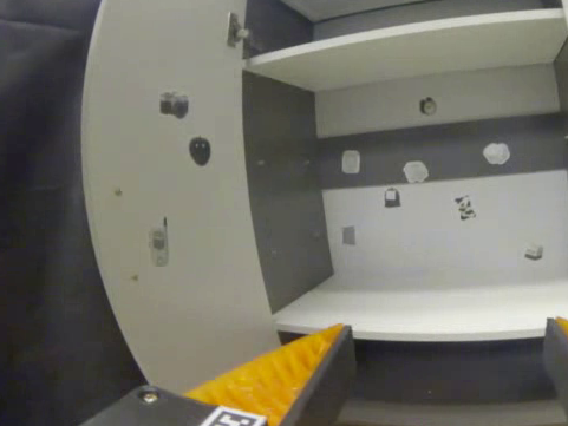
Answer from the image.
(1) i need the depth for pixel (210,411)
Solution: 3.6 inches
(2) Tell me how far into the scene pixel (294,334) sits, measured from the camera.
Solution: 25.6 inches
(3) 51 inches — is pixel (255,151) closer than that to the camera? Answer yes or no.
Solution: yes
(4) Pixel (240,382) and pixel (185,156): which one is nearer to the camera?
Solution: pixel (240,382)
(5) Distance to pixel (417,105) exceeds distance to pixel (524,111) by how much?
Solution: 4.5 inches
